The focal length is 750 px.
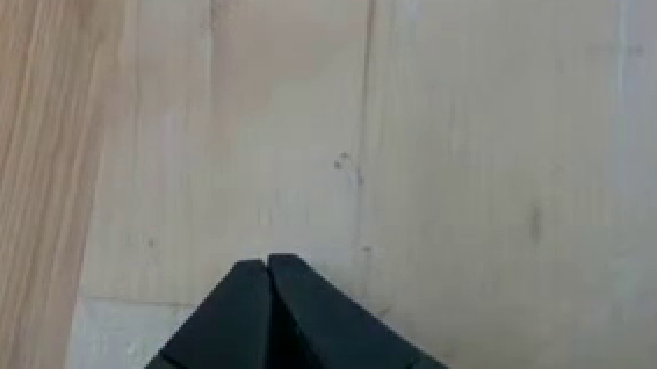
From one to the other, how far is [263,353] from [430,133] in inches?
1.71

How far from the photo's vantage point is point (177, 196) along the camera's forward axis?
109mm

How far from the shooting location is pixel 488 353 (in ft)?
0.33

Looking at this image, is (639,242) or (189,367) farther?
(639,242)

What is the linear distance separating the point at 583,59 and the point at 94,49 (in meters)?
0.07

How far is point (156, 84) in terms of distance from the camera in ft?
0.38

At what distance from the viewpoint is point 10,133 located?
0.382ft

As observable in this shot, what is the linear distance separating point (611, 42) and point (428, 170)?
0.098ft

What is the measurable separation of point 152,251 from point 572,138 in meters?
0.06

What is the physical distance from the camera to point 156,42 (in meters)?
0.12

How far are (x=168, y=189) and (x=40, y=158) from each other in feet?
0.07

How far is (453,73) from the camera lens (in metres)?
0.11

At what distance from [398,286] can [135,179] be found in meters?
0.04

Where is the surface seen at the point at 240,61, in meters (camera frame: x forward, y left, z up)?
(0.113, 0.014, 0.019)

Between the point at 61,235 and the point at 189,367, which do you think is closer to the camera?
the point at 189,367

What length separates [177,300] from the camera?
106mm

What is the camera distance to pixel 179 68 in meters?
0.11

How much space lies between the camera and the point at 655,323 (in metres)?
0.10

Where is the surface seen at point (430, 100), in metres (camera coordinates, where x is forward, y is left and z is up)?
(0.107, -0.014, 0.012)

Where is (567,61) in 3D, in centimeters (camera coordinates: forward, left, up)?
(10.8, -3.2, 1.7)
